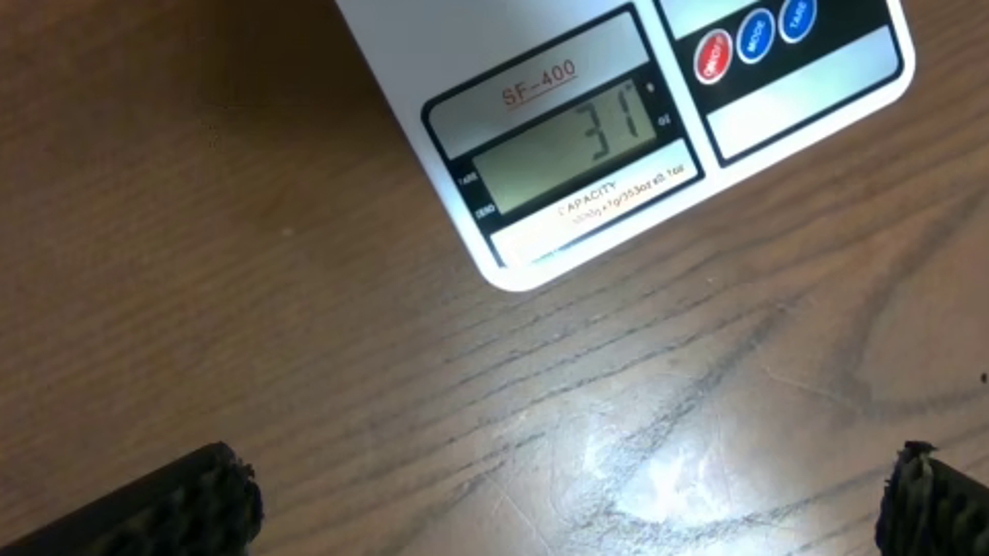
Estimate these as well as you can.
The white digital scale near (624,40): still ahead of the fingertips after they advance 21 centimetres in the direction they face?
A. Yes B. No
B
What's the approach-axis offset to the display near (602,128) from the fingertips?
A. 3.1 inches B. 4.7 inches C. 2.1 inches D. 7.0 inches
B
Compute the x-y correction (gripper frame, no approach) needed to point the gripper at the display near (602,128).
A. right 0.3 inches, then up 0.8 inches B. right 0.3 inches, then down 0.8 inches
A
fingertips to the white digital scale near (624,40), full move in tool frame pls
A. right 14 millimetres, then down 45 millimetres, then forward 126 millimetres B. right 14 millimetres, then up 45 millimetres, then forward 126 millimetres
B
